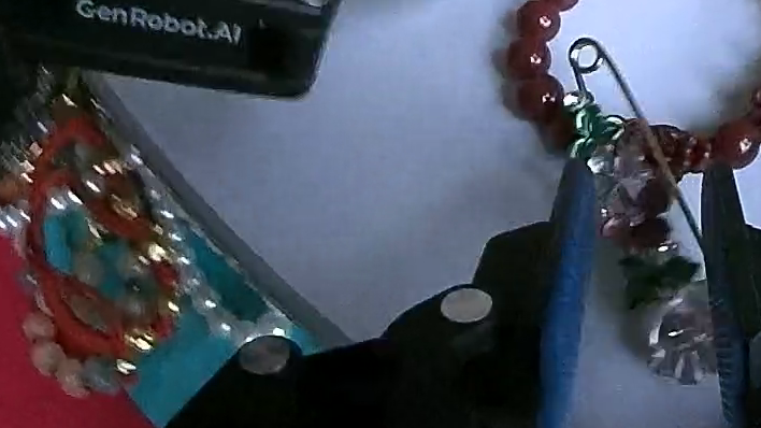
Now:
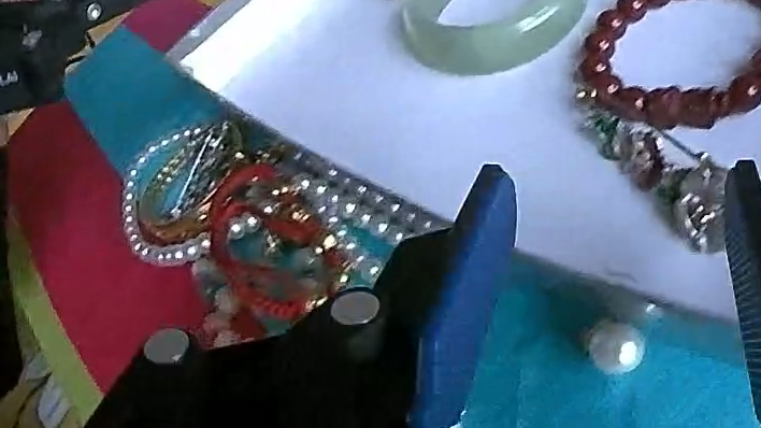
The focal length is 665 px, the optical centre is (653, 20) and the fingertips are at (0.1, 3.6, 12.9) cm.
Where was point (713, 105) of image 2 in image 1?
[688, 159]
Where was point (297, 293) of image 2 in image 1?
[116, 321]
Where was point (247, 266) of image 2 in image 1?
[58, 275]
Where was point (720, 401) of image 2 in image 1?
out of view
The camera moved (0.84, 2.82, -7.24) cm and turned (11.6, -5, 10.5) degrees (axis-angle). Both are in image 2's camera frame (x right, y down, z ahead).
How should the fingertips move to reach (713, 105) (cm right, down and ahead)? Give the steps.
In image 1: (688, 159)
Lens distortion: small
With the camera's turn undone = (688, 159) rotated by (-11.6, 5, -10.5) degrees = (790, 294)
Shift in y = 294 - 105 = 189 px
Pixels from centre = 294 - 20 = 274 px
Depth = (focal length * move down - pixels from centre * move ahead) / shift = (665 * 2.82 - 274 * (-7.24)) / 189 = (1875.3 - (-1983.76)) / 189 = 3859.06 / 189 = 20.4 cm
Right of the camera = (x - centre x) * depth / focal length = (713 - 653) * 20.4 / 665 = 1.8 cm
Down from the camera = (y - centre y) * depth / focal length = (105 - 20) * 20.4 / 665 = 2.6 cm
From the fingertips = (right, down, depth) - fingertips = (1.8, 2.6, 20.4) - (0.1, 3.6, 12.9) = (1.7, -1.0, 7.5) cm
Between the fingers? no
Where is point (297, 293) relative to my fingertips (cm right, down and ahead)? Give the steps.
In image 1: (116, 321)
Lens distortion: too large to triangulate
Estimated depth ≈ 17.0 cm
Right of the camera ≈ -10.9 cm
Down from the camera ≈ 8.4 cm
From the fingertips = (right, down, depth) - fingertips = (-10.9, 8.4, 17.0) - (0.1, 3.6, 12.9) = (-11.0, 4.8, 4.1) cm
Between the fingers? no
